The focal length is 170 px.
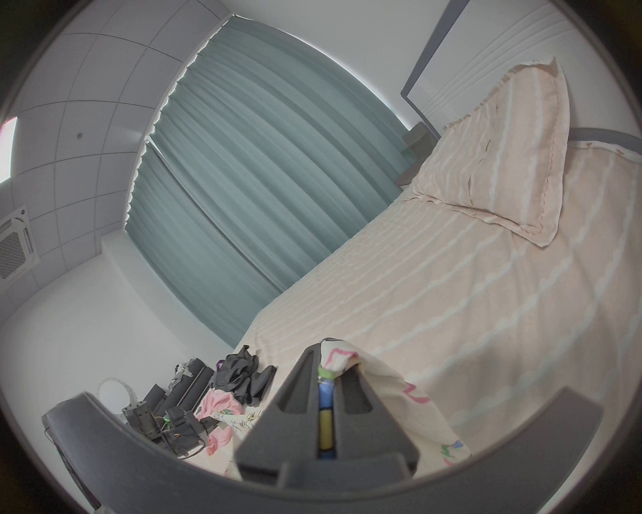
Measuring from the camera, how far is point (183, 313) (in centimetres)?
204.1

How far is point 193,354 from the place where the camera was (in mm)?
1838

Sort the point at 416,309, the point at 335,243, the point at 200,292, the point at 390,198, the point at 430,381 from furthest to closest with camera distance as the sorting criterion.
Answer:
1. the point at 200,292
2. the point at 335,243
3. the point at 390,198
4. the point at 416,309
5. the point at 430,381

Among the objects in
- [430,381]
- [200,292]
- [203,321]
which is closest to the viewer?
[430,381]

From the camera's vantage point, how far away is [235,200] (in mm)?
1418

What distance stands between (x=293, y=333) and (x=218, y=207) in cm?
142.1

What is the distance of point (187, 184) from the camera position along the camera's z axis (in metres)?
1.398

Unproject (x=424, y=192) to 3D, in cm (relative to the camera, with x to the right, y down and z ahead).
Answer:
(39.3, -24.6, 57.2)

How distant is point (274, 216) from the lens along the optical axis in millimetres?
1432

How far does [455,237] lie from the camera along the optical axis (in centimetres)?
32.7

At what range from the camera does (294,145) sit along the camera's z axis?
1186 millimetres

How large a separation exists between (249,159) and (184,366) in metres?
2.686

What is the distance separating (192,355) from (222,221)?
1.949 metres

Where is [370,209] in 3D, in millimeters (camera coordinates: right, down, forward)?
(391, -374, 1306)

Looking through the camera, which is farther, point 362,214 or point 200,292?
point 200,292

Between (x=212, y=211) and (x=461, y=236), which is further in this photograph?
(x=212, y=211)

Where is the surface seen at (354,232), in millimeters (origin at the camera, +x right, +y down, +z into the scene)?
(275, -200, 1388)

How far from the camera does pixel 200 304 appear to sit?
2.038 metres

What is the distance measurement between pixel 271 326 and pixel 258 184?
1109 millimetres

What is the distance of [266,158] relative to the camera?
124.8cm

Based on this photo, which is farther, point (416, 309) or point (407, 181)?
point (407, 181)

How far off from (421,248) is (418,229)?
11.0cm

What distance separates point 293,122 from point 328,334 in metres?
1.433
